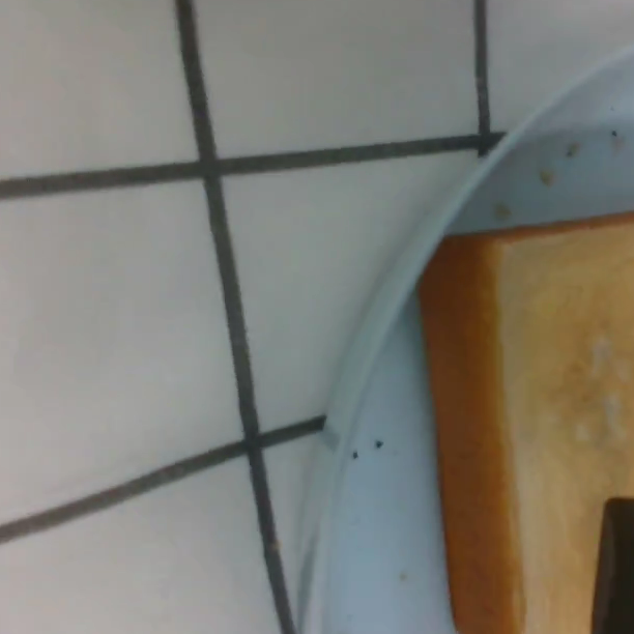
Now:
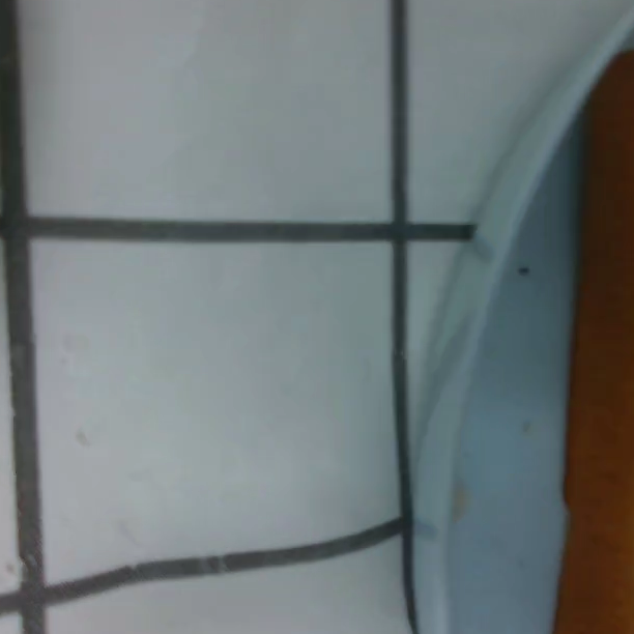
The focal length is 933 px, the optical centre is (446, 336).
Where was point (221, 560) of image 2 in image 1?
out of view
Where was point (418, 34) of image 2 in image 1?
[239, 241]
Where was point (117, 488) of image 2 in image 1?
out of view
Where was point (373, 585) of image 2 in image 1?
out of view
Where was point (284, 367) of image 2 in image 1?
[163, 571]
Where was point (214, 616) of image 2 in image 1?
out of view
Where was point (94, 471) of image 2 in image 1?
out of view
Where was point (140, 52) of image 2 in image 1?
out of view
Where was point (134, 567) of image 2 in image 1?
out of view
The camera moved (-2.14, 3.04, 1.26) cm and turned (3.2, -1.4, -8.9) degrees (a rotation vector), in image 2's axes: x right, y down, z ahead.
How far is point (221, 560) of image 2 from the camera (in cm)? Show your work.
Same point in image 1: out of view, so can't triangulate
Depth ≈ 11.7 cm
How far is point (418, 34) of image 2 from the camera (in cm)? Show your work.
Same point in image 1: (239, 241)
Lens distortion: small
With the camera's turn undone = (239, 241) rotated by (-3.2, 1.4, 8.9) degrees = (277, 265)
Shift in y = 265 - 34 = 231 px
Pixels from centre = 265 - 336 = -71 px
Depth = (focal length · move down - pixels from centre · move ahead) / shift = (933 · 3.04 - (-71) · 1.26) / 231 = (2836.32 - (-89.46)) / 231 = 2925.78 / 231 = 12.7 cm
